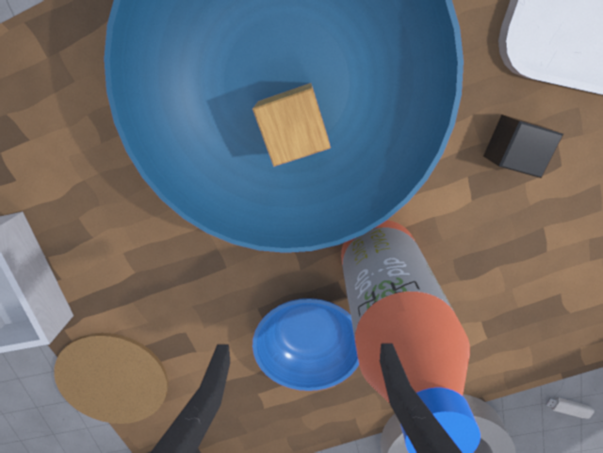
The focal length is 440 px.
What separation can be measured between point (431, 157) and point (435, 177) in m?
0.06

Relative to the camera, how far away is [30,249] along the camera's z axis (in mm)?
321

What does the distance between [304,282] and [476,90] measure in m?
0.18

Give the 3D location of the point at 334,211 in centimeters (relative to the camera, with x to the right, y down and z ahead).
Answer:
(2.1, -1.0, 28.9)

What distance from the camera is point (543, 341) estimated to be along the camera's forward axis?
36.1 centimetres

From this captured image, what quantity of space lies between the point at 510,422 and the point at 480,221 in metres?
0.20

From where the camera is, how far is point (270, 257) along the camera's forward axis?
1.093 feet

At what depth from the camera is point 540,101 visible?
28.7 centimetres

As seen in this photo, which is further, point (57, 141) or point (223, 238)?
point (57, 141)

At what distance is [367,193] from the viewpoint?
11.17 inches

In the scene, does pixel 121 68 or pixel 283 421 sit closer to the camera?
pixel 121 68

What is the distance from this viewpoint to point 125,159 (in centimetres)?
30.4

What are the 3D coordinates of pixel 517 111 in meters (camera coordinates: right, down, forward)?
(0.143, -0.076, 0.290)

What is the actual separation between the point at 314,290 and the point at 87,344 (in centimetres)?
19.3

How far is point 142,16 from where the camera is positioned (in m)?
0.24

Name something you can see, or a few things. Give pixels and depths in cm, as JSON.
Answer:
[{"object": "bottle", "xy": [412, 323], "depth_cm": 20.9}, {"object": "coaster", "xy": [111, 377], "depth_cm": 37.4}, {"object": "bowl", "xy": [265, 51], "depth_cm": 27.3}, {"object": "block", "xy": [522, 146], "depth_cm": 27.0}, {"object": "plug", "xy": [570, 408], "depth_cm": 38.1}, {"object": "cube", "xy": [291, 125], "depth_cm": 25.4}]

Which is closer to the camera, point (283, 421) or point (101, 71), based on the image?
point (101, 71)

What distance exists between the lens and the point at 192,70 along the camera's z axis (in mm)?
273
